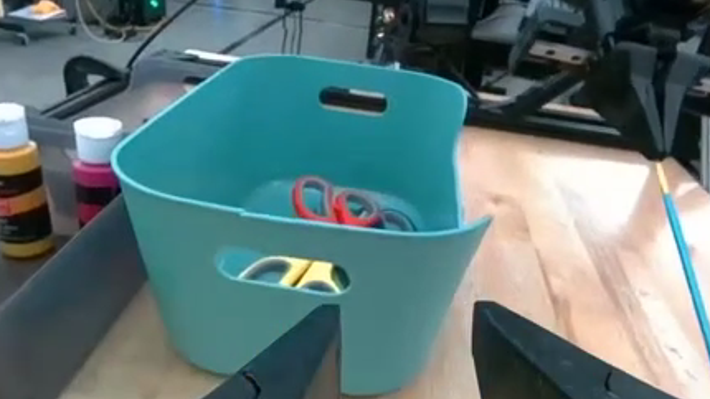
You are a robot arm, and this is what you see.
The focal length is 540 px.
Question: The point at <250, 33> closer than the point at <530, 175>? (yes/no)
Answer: no

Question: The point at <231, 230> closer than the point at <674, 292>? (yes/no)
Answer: yes

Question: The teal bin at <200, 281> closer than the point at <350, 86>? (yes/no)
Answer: yes

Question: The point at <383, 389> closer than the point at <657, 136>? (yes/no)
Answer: yes

